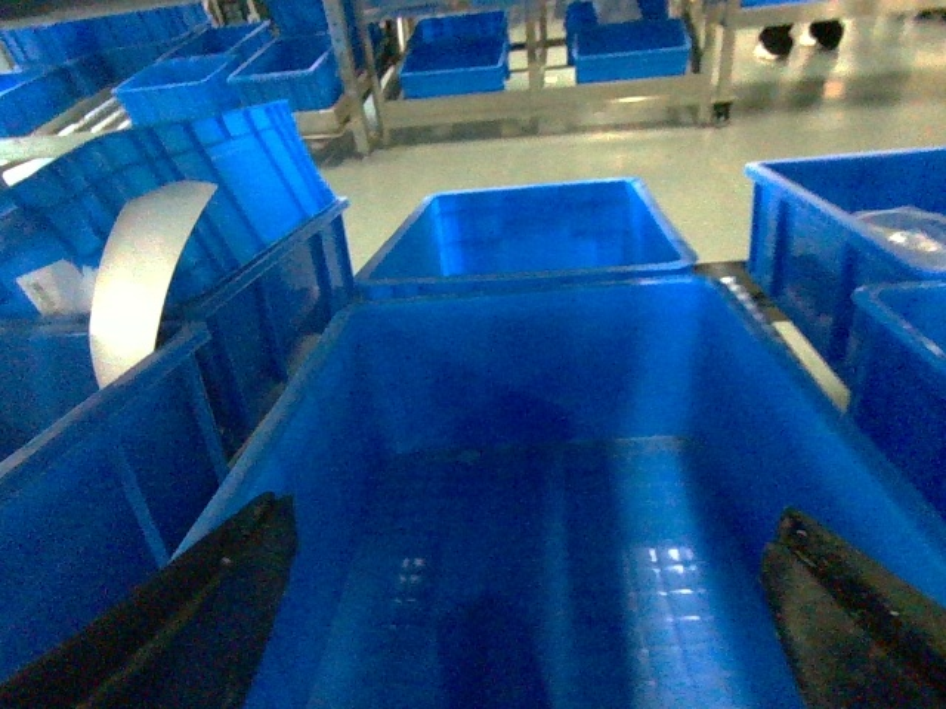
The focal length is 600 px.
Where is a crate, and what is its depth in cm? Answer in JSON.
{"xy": [596, 229], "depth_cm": 90.1}
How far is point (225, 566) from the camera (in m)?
0.081
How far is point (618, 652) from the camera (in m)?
0.380
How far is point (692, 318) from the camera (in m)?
0.502
